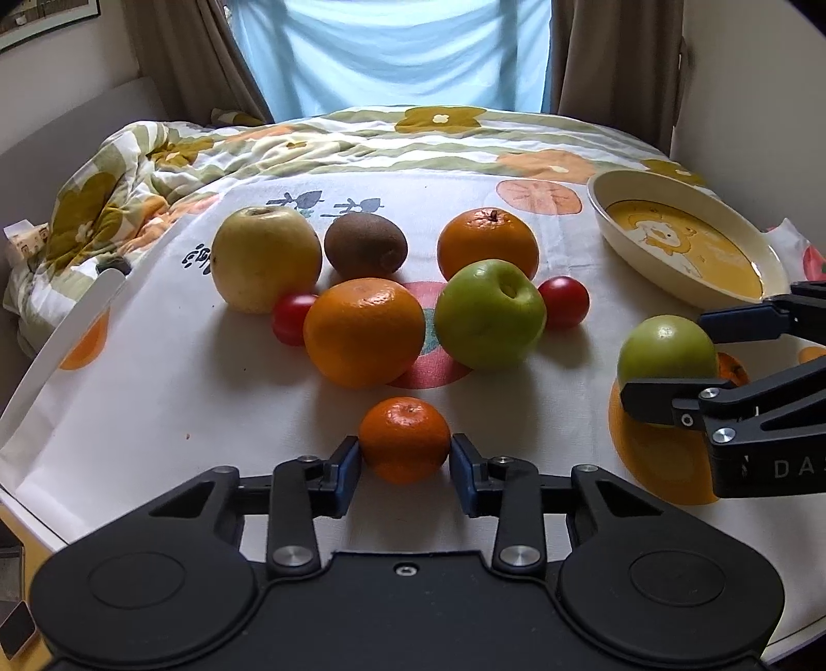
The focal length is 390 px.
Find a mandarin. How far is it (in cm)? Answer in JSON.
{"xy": [404, 439], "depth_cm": 14.3}
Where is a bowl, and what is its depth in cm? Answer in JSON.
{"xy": [687, 243], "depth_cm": 26.1}
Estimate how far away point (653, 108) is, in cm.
101.3
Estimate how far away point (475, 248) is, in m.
0.202
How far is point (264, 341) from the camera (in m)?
0.218
